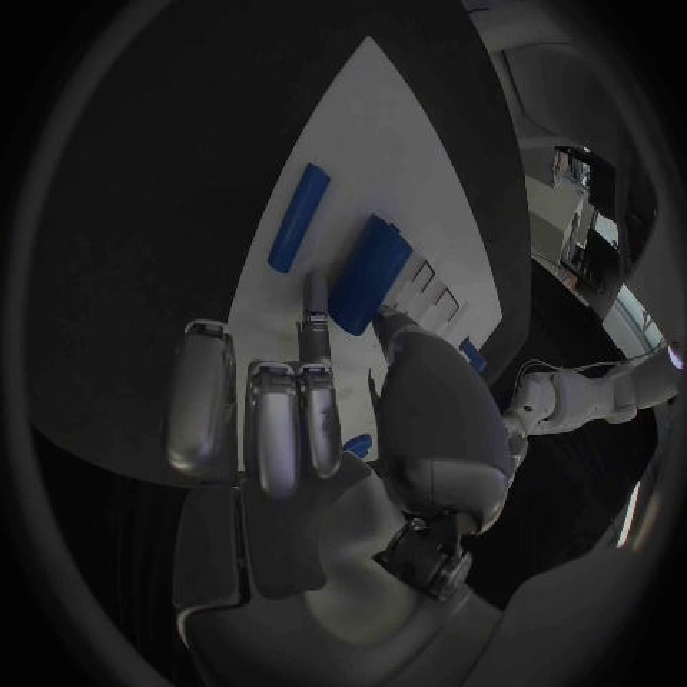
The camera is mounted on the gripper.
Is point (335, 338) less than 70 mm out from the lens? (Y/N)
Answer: N
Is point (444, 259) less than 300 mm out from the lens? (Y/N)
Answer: Y
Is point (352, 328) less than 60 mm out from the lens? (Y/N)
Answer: N
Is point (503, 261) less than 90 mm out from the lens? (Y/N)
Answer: N
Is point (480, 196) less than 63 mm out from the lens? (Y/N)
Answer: N
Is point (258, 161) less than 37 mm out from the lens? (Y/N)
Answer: N
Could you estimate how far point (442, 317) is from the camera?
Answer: about 178 mm
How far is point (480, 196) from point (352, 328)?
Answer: about 168 mm
